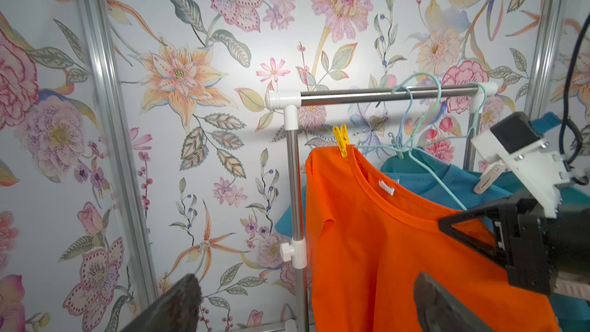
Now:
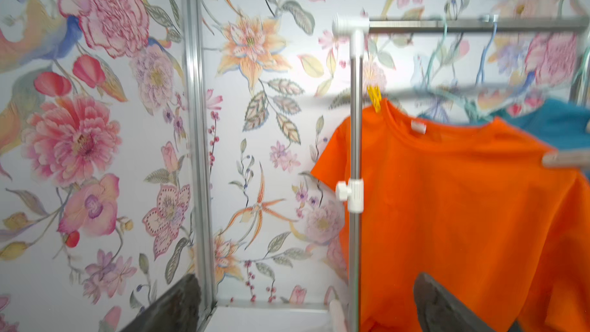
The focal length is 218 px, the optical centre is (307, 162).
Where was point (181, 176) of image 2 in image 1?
[109, 232]
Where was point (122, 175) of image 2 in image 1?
[26, 270]
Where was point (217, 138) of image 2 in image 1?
[150, 180]
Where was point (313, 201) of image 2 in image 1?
[263, 230]
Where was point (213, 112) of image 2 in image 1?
[141, 153]
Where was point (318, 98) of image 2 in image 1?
[260, 131]
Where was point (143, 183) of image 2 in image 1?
[58, 264]
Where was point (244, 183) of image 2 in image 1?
[187, 222]
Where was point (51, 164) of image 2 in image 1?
out of view
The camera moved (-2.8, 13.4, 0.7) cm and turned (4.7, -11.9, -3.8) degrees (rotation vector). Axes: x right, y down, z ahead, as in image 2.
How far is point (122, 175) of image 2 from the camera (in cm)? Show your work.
Same point in image 1: (26, 270)
Lens distortion: small, but non-square pixels can throw off triangulation
Depth by eye ≈ 41.2 cm
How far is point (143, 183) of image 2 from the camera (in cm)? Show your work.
Same point in image 1: (58, 264)
Lens distortion: small, but non-square pixels can throw off triangulation
Depth by eye ≈ 46.0 cm
